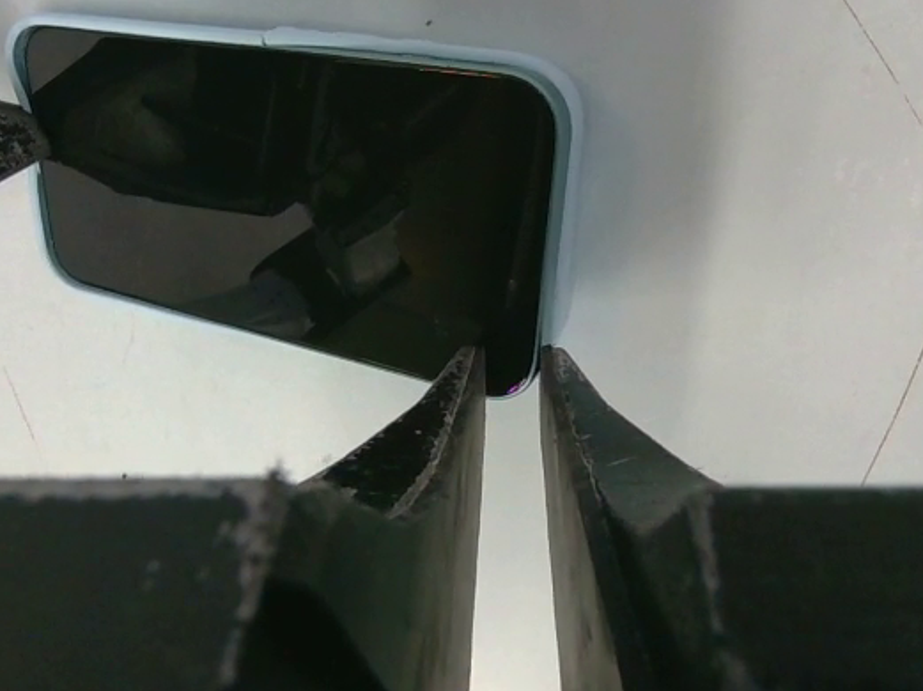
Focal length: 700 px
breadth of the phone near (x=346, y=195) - 77 millimeters
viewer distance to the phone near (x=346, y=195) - 160 millimeters
